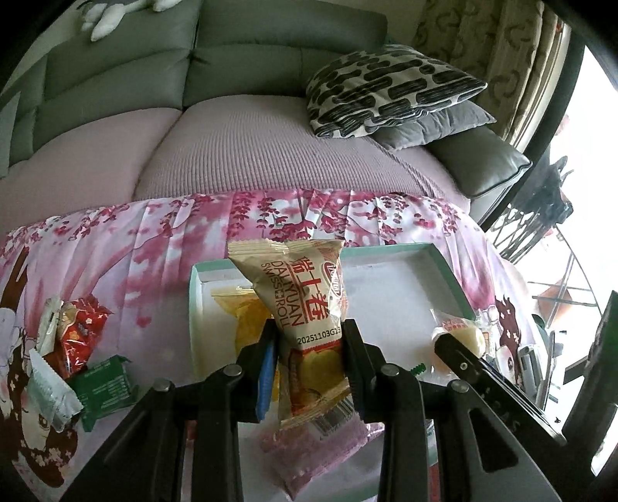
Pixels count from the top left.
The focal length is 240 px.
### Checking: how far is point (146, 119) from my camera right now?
49.0 centimeters.

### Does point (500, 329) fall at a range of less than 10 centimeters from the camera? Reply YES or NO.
NO.

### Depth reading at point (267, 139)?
41.2 centimeters.

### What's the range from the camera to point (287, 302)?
10.2 centimeters.

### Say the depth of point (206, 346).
18.8 centimeters.

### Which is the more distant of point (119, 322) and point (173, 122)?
Point (173, 122).

